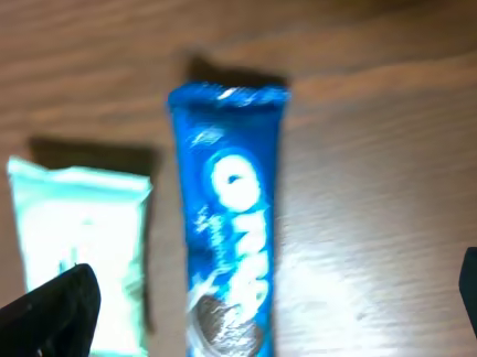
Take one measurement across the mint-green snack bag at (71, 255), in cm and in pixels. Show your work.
Real size ≈ 7.3 cm
Edges: (22, 255), (142, 257)
Apparent size = √((142 − 22)² + (257 − 255)²) = 120 px
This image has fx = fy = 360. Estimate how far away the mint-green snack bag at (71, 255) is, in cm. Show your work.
Distance = focal length × real size ÷ apparent size = 360 × 7.3 ÷ 120 = 21.9 cm
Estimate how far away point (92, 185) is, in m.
0.21
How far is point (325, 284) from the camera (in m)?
0.22
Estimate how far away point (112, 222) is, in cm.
20.5
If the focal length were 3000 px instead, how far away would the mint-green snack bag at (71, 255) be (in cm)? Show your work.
Distance = focal length × real size ÷ apparent size = 3000 × 7.3 ÷ 120 = 182.5 cm
